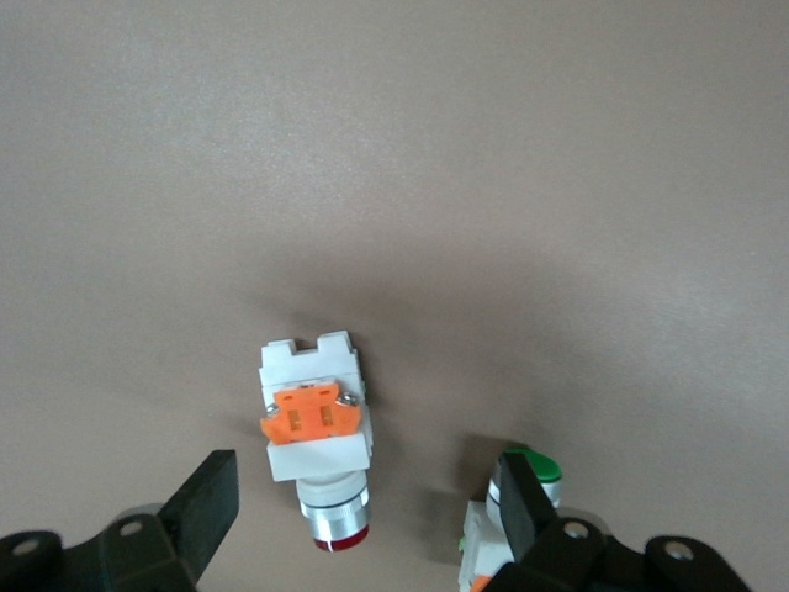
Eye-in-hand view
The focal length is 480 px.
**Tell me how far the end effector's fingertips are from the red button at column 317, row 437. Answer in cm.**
My estimate: 2.6 cm.

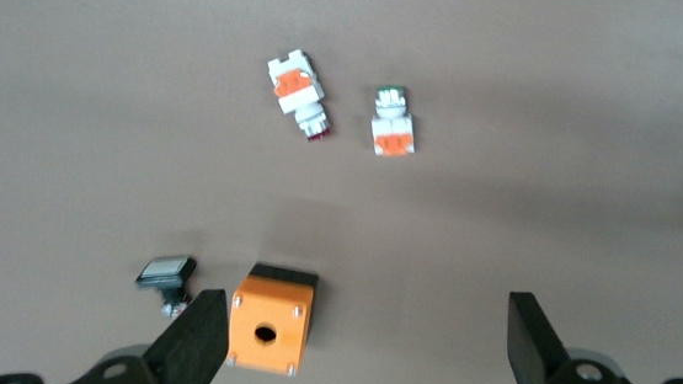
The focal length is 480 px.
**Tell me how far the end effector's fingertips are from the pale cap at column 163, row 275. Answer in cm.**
My estimate: 40.4 cm.

